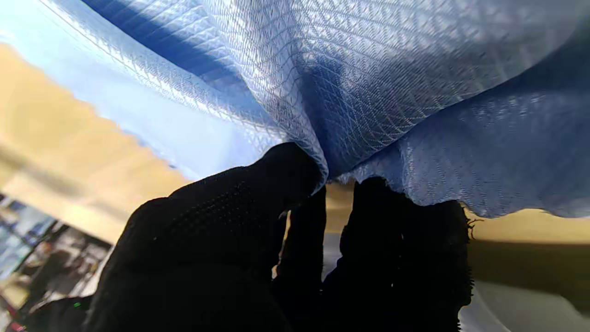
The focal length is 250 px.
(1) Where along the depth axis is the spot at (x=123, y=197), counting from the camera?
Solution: 0.297m
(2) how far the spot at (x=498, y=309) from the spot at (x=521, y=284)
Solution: 0.052m
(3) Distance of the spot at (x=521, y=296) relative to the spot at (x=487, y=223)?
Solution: 0.043m
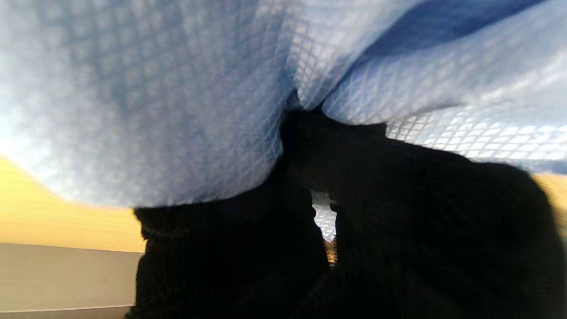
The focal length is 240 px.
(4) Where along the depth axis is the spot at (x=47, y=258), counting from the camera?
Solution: 0.439m
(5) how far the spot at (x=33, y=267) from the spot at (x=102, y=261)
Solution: 0.103m
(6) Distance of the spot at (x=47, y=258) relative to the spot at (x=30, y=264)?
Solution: 0.024m
